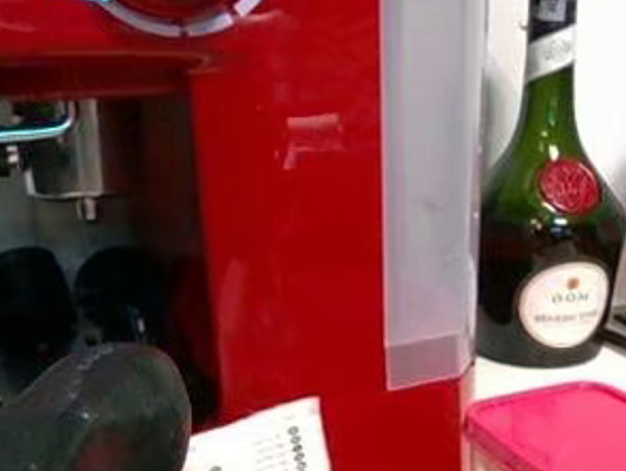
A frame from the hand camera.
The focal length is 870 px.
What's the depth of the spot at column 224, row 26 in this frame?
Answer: It's about 30.5 cm away.
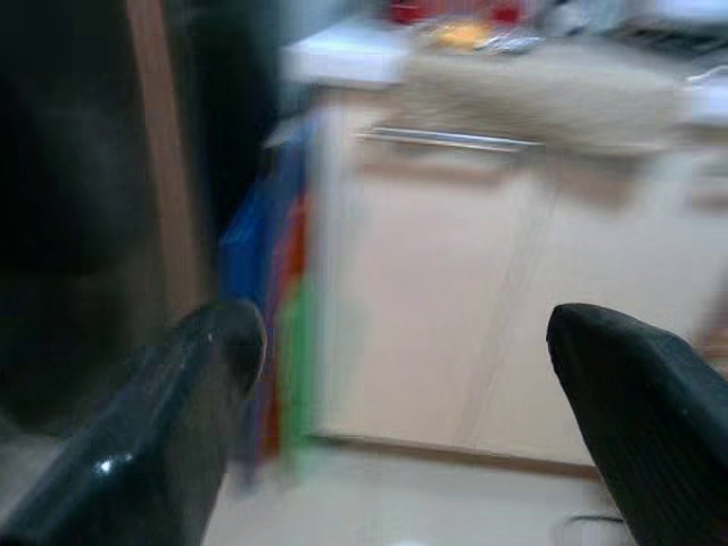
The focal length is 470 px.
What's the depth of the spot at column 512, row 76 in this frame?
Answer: It's about 52.9 cm away.
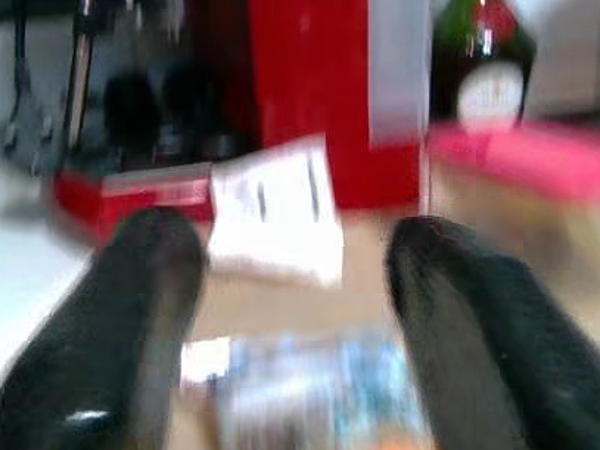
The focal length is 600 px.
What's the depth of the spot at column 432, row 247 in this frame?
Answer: It's about 9.0 cm away.
